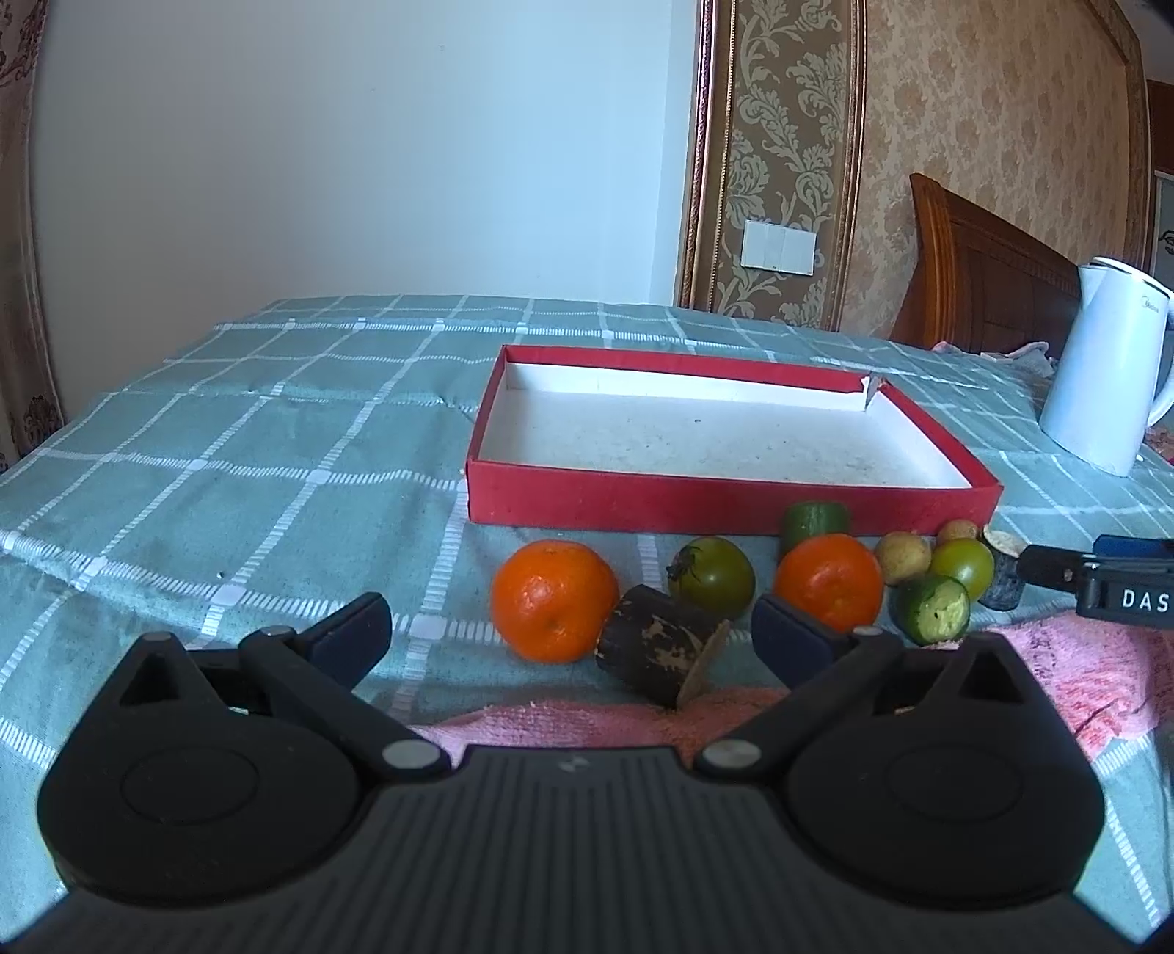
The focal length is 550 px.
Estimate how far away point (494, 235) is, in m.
0.876
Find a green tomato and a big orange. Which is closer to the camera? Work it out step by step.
Green tomato: at (963, 561), depth ≈ 20.6 cm
Big orange: at (552, 597), depth ≈ 16.9 cm
Compare the depths: 16.9 < 20.6
Answer: big orange
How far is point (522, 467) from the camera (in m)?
0.238
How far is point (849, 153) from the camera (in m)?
0.872
